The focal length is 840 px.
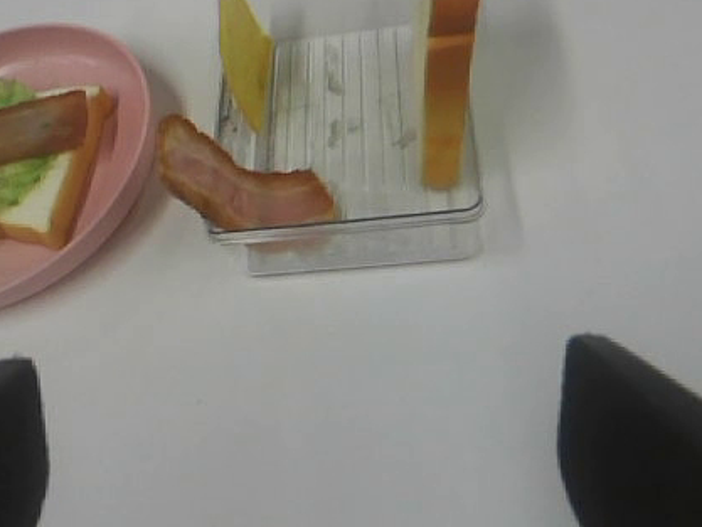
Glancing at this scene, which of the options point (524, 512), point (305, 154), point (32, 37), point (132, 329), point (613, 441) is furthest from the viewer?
point (32, 37)

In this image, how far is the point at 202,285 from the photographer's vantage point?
439 mm

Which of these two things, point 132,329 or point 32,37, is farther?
point 32,37

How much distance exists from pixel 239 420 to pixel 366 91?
0.205 metres

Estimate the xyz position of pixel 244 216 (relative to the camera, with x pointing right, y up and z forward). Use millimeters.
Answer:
(-51, 23, 405)

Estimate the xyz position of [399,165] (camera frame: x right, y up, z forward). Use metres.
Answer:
(0.026, 0.053, 0.456)

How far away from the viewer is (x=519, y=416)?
1.234 ft

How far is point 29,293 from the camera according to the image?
1.444 ft

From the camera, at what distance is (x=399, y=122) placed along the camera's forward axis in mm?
472

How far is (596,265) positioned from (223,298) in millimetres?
183

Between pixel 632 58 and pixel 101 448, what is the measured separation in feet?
1.127

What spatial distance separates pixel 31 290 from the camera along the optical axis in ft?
1.434

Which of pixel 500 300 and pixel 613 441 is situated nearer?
pixel 613 441

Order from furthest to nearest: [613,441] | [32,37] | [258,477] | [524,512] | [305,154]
[32,37]
[305,154]
[258,477]
[524,512]
[613,441]

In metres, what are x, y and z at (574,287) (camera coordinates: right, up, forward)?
(0.103, -0.010, 0.403)

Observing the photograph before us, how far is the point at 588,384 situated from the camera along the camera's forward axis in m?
0.114

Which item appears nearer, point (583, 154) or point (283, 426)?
point (283, 426)

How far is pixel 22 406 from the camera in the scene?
4.33 inches

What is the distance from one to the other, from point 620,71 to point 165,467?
0.312 m

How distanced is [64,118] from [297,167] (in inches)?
5.50

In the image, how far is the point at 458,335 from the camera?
40.0cm

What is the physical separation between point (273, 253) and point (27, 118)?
18.1cm

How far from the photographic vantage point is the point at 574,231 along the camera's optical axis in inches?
16.44
